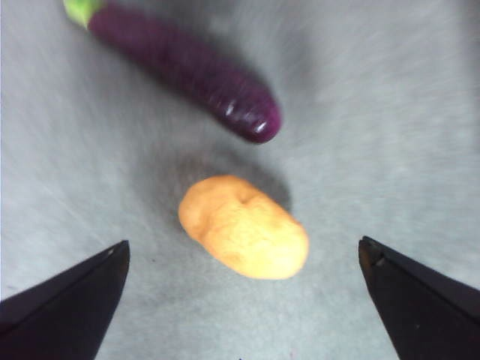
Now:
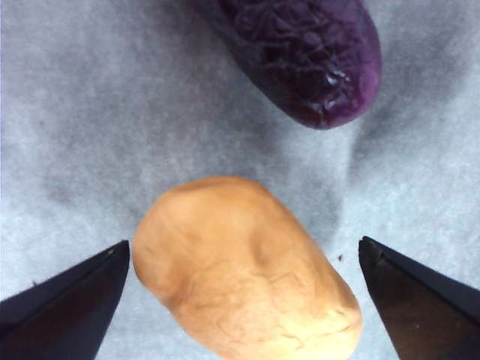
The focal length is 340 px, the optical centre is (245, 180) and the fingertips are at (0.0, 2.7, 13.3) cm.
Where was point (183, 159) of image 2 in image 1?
[195, 176]
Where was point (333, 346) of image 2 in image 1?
[290, 243]
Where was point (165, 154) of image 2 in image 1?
[185, 175]
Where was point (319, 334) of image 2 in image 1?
[281, 236]
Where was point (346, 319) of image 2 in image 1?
[294, 228]
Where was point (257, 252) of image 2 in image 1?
[239, 197]
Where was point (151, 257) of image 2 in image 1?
[190, 212]
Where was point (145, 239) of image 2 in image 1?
[185, 204]
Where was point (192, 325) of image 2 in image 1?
[215, 242]
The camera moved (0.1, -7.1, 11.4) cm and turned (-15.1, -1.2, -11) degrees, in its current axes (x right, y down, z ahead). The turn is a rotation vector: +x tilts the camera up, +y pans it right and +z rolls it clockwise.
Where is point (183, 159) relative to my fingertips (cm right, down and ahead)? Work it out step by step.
In image 1: (195, 176)
Lens distortion: small
Without the rotation = (195, 176) rotated by (15.1, 1.2, 11) degrees = (211, 75)
Shift in y = 75 - 159 = -84 px
Pixels from centre = 75 - 180 = -105 px
Depth = (focal length * move down - pixels from centre * move ahead) / shift = (340 * (-7.1) - (-105) * 11.4) / (-84) = (-2414 - (-1197)) / (-84) = -1217 / (-84) = 14.5 cm
Right of the camera = (x - centre x) * depth / focal length = (183 - 245) * 14.5 / 340 = -2.6 cm
Down from the camera = (y - centre y) * depth / focal length = (159 - 180) * 14.5 / 340 = -0.9 cm
From the fingertips = (right, down, depth) - fingertips = (-2.6, -0.9, 14.5) - (0.0, 2.7, 13.3) = (-2.6, -3.6, 1.2) cm
Between the fingers? no
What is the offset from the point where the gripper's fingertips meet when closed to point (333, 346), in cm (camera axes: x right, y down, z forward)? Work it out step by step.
In image 1: (290, 243)
Lens distortion: small
Without the rotation = (290, 243) rotated by (15.1, 1.2, 11) degrees = (292, 161)
Shift in y = 161 - 346 = -185 px
Pixels from centre = 161 - 180 = -19 px
Depth = (focal length * move down - pixels from centre * move ahead) / shift = (340 * (-7.1) - (-19) * 11.4) / (-185) = (-2414 - (-216.6)) / (-185) = -2197.4 / (-185) = 11.9 cm
Right of the camera = (x - centre x) * depth / focal length = (333 - 245) * 11.9 / 340 = 3.1 cm
Down from the camera = (y - centre y) * depth / focal length = (346 - 180) * 11.9 / 340 = 5.8 cm
From the fingertips = (right, down, depth) - fingertips = (3.1, 5.8, 11.9) - (0.0, 2.7, 13.3) = (3.1, 3.1, -1.4) cm
Between the fingers? no
